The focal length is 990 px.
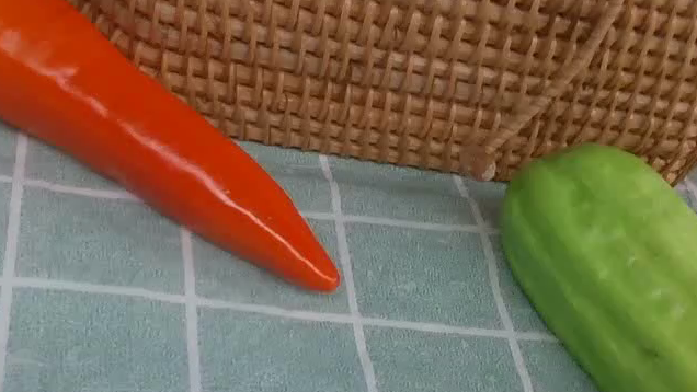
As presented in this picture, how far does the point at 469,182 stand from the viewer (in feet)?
1.19

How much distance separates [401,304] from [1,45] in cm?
14.1

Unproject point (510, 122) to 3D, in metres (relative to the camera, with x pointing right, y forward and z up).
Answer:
(0.050, 0.316, 0.023)

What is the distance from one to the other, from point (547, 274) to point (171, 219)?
0.377 ft

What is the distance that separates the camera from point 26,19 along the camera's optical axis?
0.952 feet

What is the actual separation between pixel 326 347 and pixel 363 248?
4.7cm

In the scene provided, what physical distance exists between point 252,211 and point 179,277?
28mm

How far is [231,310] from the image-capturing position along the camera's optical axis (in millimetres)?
278

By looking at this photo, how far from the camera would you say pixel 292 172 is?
33.0 cm

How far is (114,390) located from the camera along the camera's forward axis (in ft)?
0.80

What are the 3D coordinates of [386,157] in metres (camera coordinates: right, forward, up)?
(0.012, 0.325, 0.013)

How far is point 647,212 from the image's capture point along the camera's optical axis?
0.978ft

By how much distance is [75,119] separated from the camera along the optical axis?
0.932ft

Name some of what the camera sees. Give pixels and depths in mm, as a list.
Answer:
- basket (424, 9): 290 mm

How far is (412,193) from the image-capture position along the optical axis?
344 millimetres
